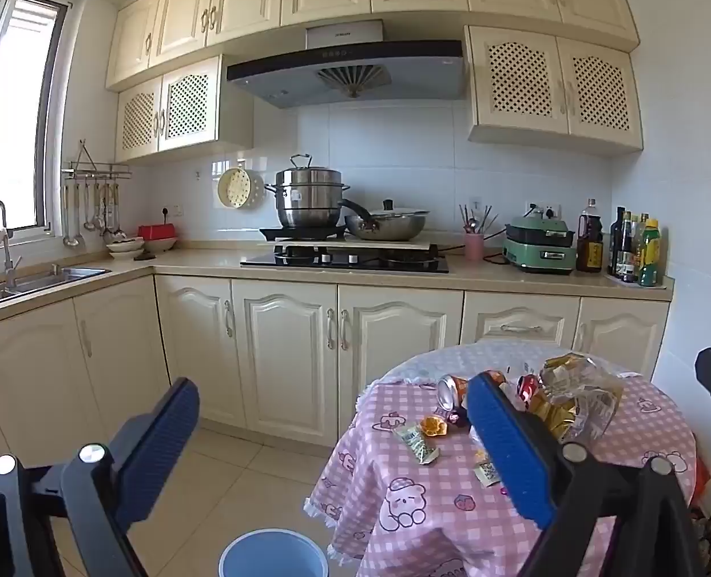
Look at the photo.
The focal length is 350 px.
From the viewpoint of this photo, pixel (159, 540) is 80 cm away.
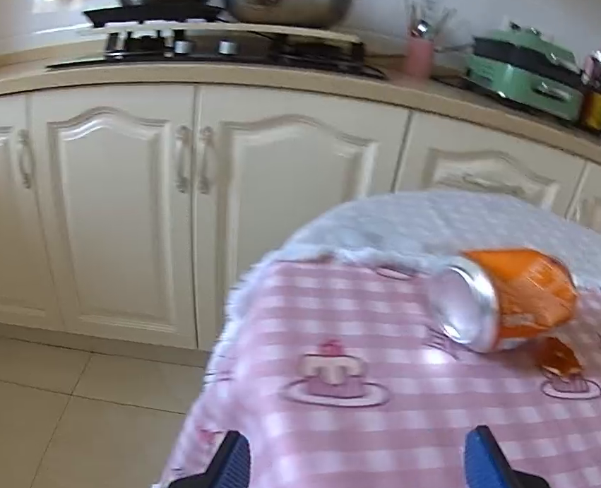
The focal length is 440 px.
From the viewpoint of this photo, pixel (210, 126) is 83 cm away.
